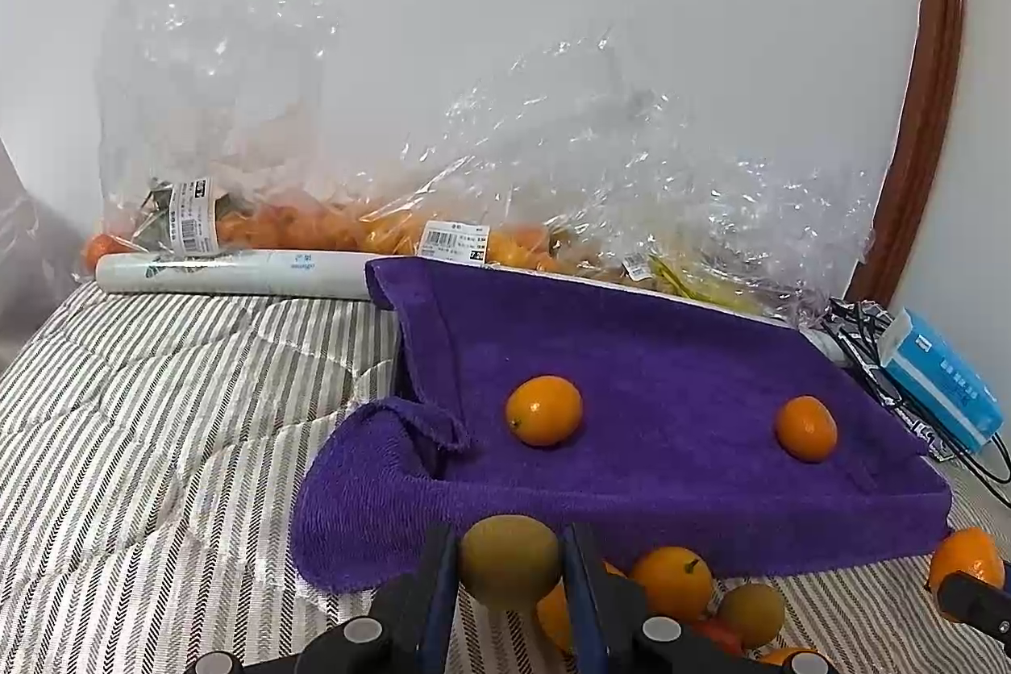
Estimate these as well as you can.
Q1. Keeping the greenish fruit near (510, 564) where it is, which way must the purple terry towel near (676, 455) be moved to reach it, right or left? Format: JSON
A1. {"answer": "left"}

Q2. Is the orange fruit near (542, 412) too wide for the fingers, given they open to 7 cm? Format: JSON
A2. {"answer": false}

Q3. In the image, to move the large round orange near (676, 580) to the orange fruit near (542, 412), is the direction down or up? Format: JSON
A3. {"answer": "up"}

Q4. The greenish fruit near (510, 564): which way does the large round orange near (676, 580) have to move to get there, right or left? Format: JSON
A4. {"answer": "left"}

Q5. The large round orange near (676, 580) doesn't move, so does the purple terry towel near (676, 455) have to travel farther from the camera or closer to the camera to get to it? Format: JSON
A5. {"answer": "closer"}

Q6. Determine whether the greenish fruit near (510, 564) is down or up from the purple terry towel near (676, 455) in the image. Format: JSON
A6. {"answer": "down"}

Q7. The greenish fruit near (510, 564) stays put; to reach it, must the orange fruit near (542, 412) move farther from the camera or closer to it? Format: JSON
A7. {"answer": "closer"}

